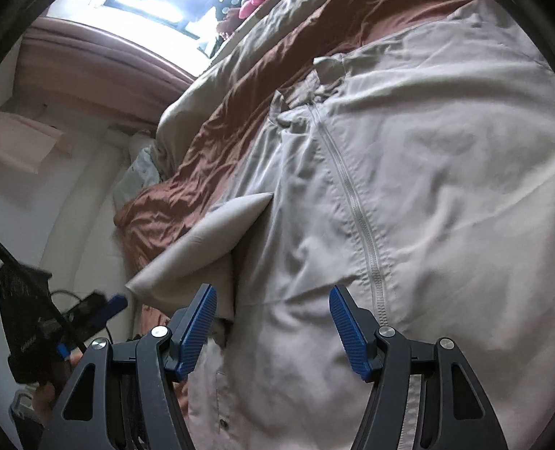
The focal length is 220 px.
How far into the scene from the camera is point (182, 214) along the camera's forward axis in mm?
718

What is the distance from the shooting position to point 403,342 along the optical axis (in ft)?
0.213

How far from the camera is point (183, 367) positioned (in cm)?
6.3

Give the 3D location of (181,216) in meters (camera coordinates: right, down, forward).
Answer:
(-0.307, -0.031, 0.717)

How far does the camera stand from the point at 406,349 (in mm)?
62

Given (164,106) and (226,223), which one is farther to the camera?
(164,106)

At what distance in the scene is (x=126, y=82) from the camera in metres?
1.029

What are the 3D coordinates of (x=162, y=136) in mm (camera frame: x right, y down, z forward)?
(-548, -429, 972)

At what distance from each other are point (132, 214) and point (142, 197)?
0.315ft

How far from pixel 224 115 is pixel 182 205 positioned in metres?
0.313

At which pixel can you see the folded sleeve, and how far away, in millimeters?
(202, 247), 271 millimeters

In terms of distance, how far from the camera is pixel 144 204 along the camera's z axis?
895 mm

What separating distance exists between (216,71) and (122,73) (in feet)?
2.588

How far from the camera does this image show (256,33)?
25.22 inches

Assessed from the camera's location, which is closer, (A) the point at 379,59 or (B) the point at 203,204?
(A) the point at 379,59

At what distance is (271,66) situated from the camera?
0.498m

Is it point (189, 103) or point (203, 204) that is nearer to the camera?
point (203, 204)

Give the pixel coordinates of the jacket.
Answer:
[419, 203]

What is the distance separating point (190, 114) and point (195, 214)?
1.741ft
